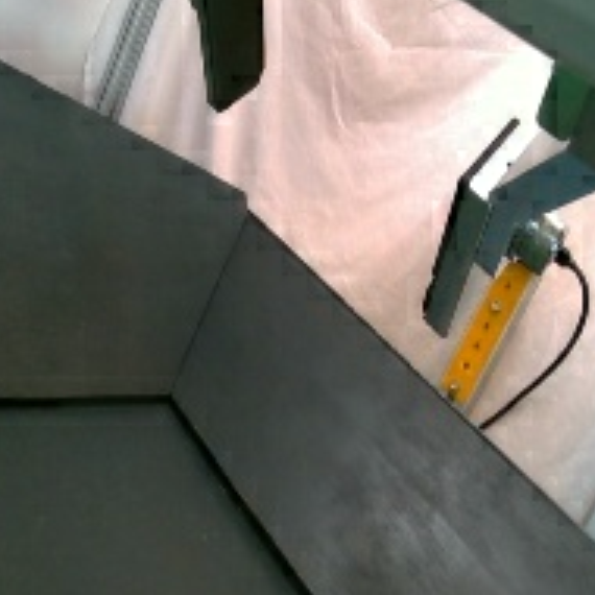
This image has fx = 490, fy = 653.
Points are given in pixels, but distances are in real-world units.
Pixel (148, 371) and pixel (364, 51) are 48.2 centimetres apart.
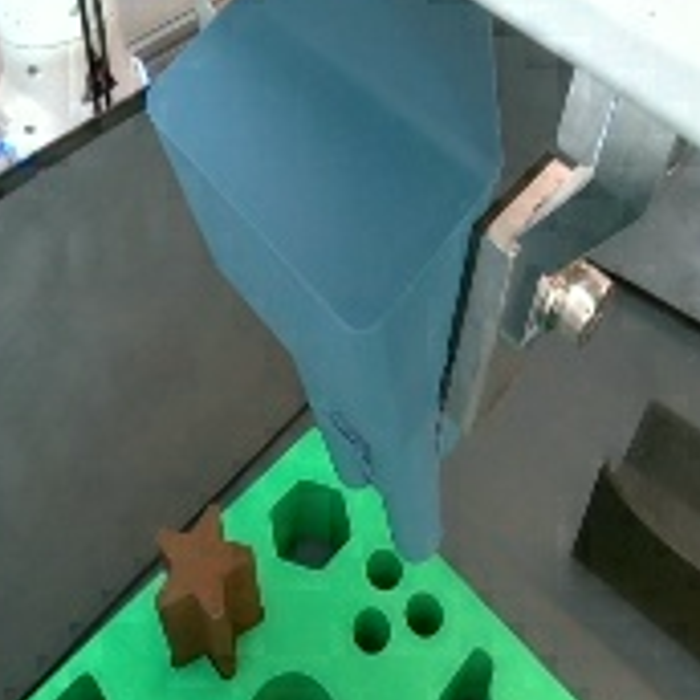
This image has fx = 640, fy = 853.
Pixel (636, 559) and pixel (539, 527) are 7.0 centimetres apart.
